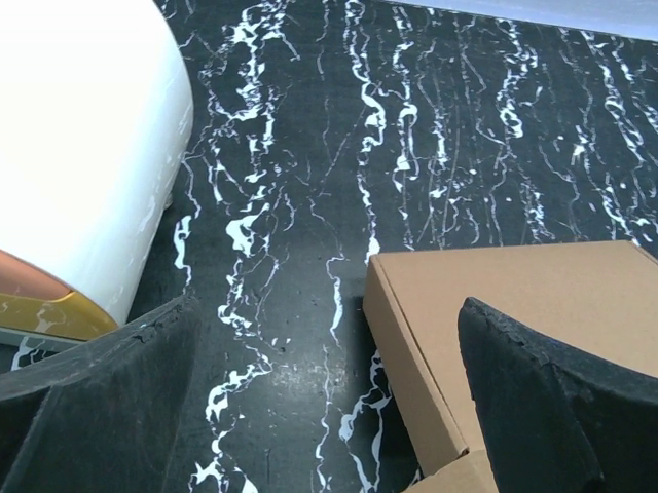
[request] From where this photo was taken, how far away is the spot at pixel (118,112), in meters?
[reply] 0.226 m
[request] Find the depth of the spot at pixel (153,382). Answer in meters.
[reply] 0.110 m
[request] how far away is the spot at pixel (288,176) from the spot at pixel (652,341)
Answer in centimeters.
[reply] 33.8 cm
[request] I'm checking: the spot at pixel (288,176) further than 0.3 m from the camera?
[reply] yes
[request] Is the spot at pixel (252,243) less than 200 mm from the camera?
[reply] no
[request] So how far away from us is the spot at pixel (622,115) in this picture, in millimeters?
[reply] 562 mm
